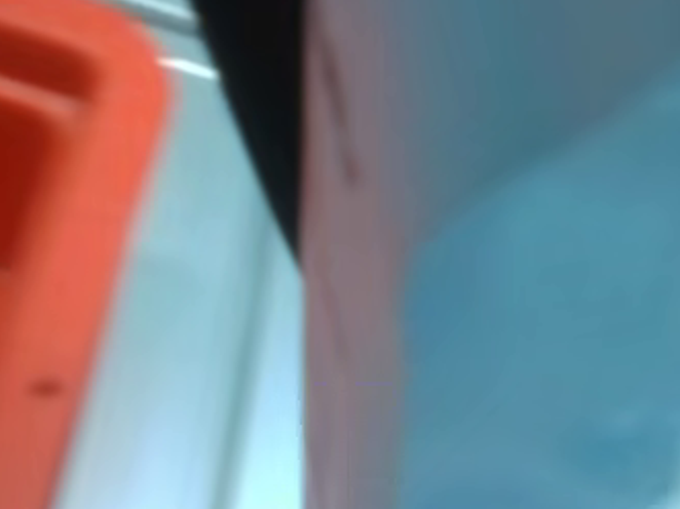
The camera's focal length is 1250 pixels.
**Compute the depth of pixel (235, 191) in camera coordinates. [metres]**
approximately 0.379 m

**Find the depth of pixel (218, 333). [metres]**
approximately 0.345 m

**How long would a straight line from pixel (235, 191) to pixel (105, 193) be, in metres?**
approximately 0.123 m

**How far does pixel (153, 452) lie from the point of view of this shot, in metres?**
approximately 0.317 m

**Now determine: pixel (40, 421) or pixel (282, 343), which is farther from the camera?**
pixel (282, 343)

